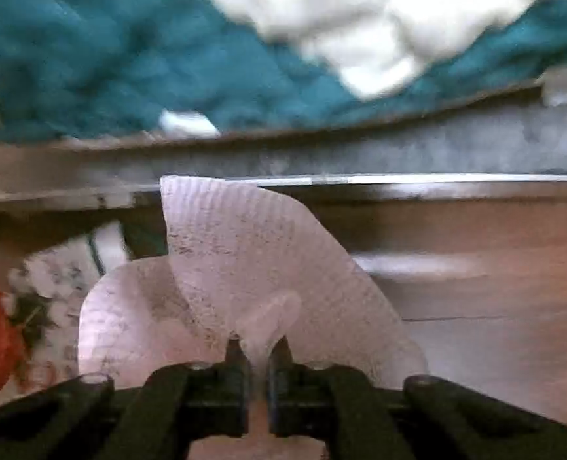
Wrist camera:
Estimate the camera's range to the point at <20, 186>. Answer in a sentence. The z-distance from the camera to the point at <20, 186> is 30.0 cm.
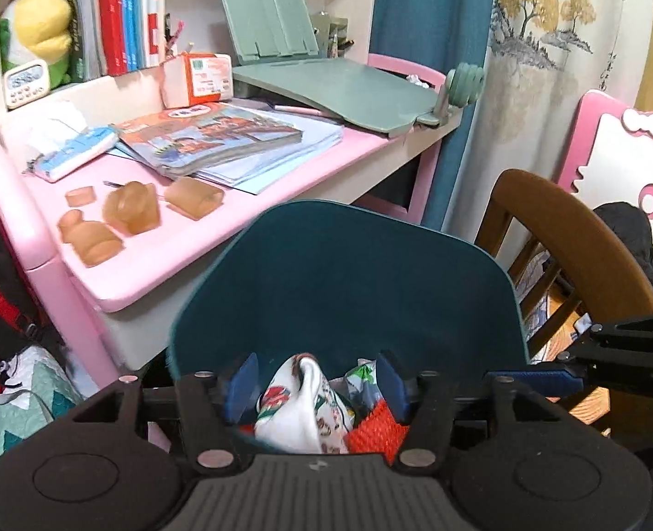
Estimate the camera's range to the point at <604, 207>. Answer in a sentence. The z-distance from the camera to the point at <604, 207> is 68.9 cm.
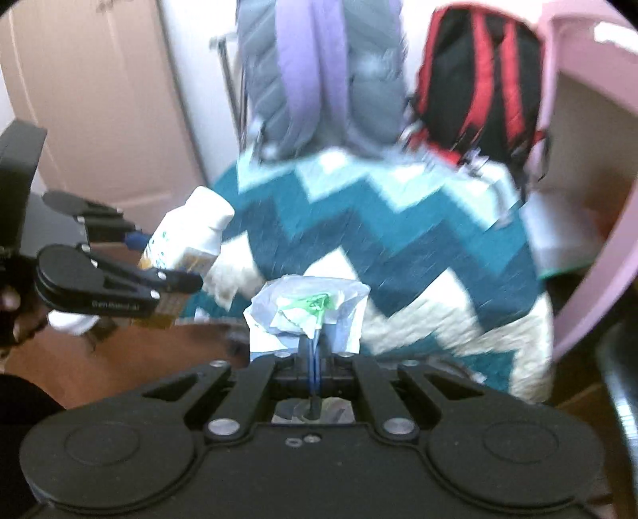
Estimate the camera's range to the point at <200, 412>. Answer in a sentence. The z-distance from the camera to the point at <200, 412> is 6.5 cm.
